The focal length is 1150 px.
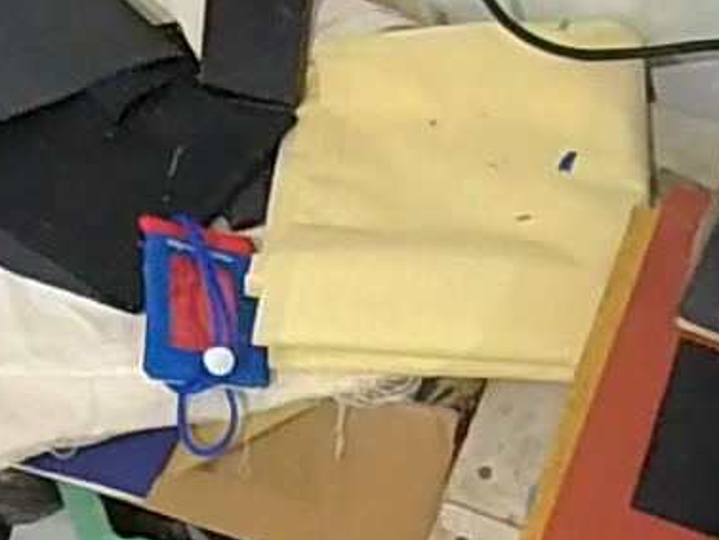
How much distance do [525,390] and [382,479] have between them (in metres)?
0.110

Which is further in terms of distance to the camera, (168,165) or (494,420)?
(168,165)

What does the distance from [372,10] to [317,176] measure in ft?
0.467

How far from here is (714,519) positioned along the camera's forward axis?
0.536 meters

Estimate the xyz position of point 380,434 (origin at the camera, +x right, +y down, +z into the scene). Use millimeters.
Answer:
(13, 104, 719)

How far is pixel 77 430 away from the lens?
27.16 inches

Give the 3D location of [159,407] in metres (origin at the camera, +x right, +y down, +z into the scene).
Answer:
(-0.120, 0.082, 0.681)

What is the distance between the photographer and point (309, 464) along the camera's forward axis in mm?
733

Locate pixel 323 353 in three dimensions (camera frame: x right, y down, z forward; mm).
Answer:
(-22, 52, 704)

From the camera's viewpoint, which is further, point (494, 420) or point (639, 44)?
point (639, 44)

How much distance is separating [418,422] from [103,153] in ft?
0.996

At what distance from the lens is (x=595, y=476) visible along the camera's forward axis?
0.547m

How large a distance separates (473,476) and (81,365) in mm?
257

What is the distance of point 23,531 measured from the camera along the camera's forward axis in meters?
1.343

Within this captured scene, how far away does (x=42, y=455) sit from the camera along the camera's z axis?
0.679 m

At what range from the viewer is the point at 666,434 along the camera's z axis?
1.829 feet

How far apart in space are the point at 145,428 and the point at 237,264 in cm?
12.3

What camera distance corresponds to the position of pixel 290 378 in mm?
708

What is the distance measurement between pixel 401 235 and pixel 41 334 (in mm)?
240

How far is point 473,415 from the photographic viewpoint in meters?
0.719
